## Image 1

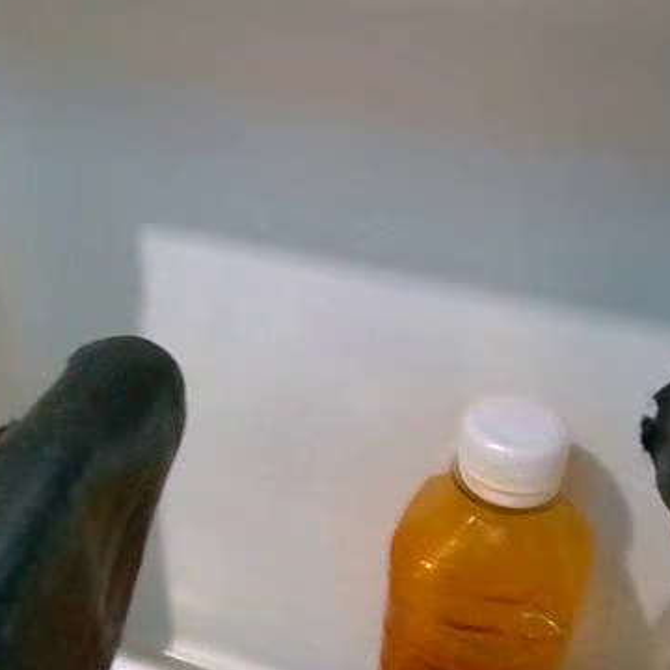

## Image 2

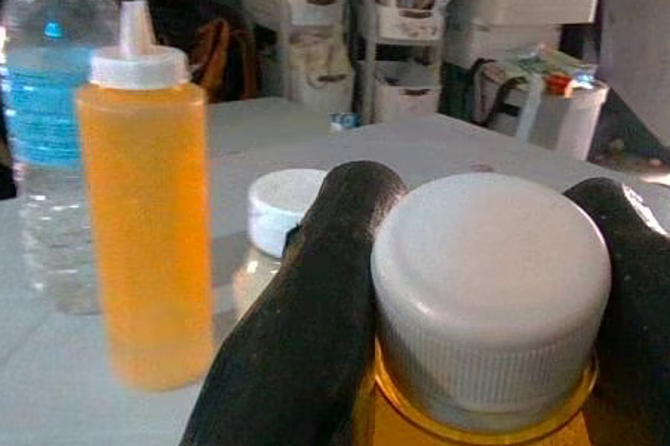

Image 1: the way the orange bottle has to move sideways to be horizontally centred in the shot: left.
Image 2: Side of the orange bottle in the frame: left.
